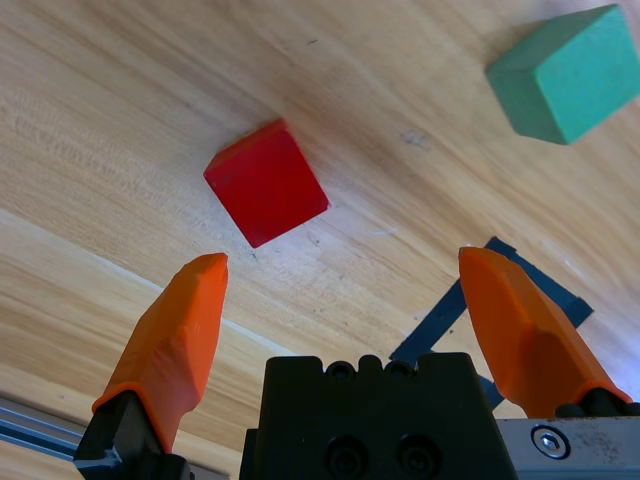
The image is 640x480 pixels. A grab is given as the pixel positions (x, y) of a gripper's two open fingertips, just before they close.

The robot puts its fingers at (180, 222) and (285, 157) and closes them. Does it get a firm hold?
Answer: No

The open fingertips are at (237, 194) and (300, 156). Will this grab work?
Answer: No

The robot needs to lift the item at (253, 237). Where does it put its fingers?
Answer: [[214, 207], [324, 143]]

